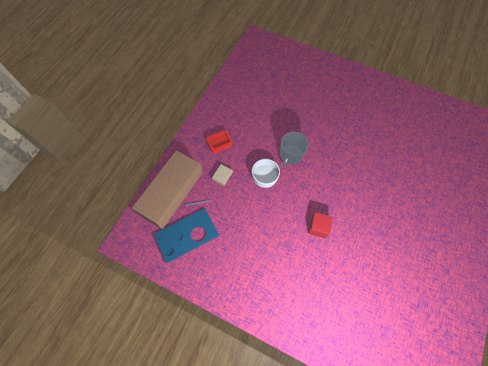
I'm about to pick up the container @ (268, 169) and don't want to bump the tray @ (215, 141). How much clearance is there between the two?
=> 0.120m
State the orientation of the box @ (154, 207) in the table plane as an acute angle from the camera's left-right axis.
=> 60°
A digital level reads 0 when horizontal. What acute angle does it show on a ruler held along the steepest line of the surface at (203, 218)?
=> 0°
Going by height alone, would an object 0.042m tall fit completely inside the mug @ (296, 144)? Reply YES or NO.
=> YES
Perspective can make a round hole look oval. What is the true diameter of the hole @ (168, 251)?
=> 0.029m
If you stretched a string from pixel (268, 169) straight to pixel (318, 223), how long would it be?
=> 0.253m
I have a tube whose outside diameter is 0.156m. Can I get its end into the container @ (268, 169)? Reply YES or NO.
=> NO
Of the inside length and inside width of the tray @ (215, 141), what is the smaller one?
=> 0.046m
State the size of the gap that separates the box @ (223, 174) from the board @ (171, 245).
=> 0.098m
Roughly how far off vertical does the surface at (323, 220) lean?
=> 90°
